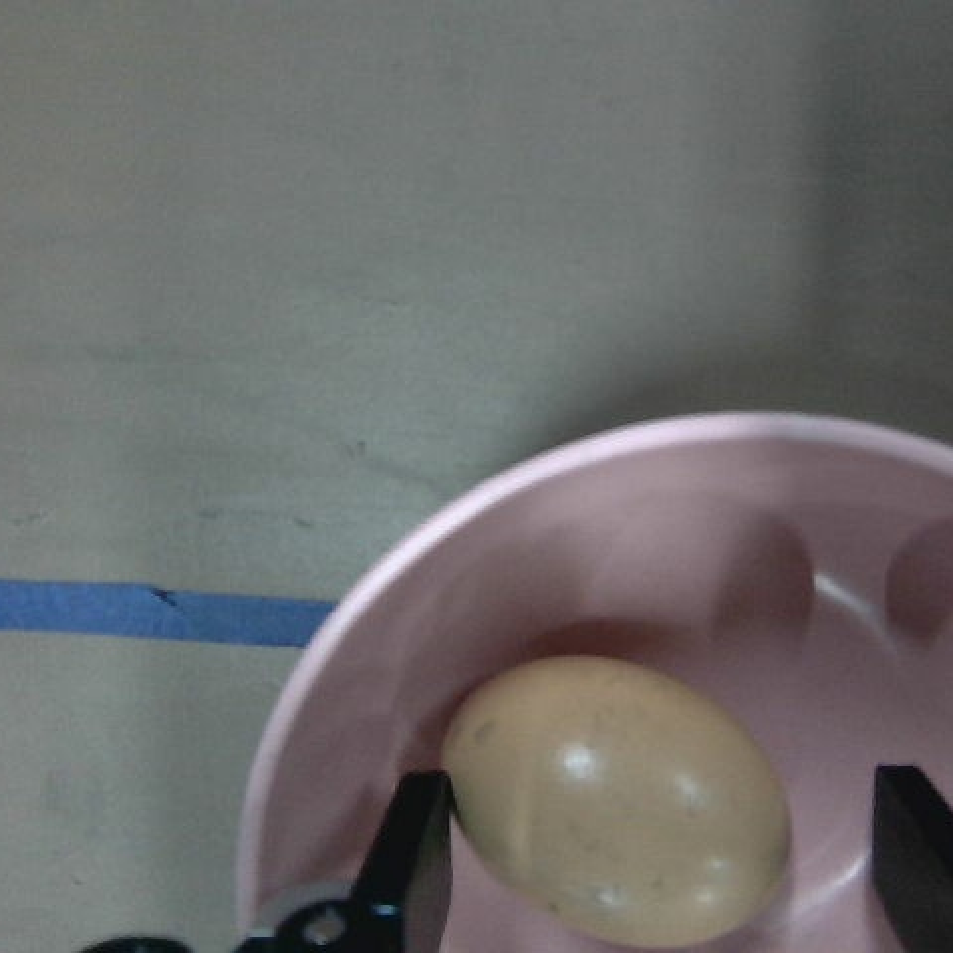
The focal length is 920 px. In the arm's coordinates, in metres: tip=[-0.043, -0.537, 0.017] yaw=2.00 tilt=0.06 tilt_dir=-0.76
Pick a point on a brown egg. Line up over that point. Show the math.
Brown egg: at (616, 799)
Spot straight below the gripper: (656, 809)
Error right in the picture: about -0.006 m
Error up in the picture: about 0.013 m
Picture right, in the arm's axes = (cos(yaw), sin(yaw)) = (cos(2.00), sin(2.00)) = (-0.416, 0.909)
Picture up, in the arm's axes = (-sin(yaw), cos(yaw)) = (-0.909, -0.416)
Move = error right * picture right + error up * picture up = -0.006 * (-0.416, 0.909) + 0.013 * (-0.909, -0.416) = (-0.009, -0.011) m
New position = tip + move = (-0.043, -0.537) + (-0.009, -0.011) = (-0.052, -0.548) m
Distance to move = sqrt((-0.009)^2 + (-0.011)^2) = 0.014 m
Already lined up (within 0.02 m)? 0.014 < 0.02, so yes
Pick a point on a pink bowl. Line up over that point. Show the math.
Pink bowl: at (868, 590)
Spot straight below the gripper: (656, 809)
Error right in the picture: about 0.037 m
Error up in the picture: about 0.038 m
Picture right, in the arm's axes = (cos(yaw), sin(yaw)) = (cos(2.00), sin(2.00)) = (-0.416, 0.909)
Picture up, in the arm's axes = (-sin(yaw), cos(yaw)) = (-0.909, -0.416)
Move = error right * picture right + error up * picture up = 0.037 * (-0.416, 0.909) + 0.038 * (-0.909, -0.416) = (-0.050, 0.018) m
New position = tip + move = (-0.043, -0.537) + (-0.050, 0.018) = (-0.093, -0.519) m
Distance to move = sqrt((-0.050)^2 + 0.018^2) = 0.053 m
Already lined up (within 0.02 m)? 0.053 >= 0.02, so no
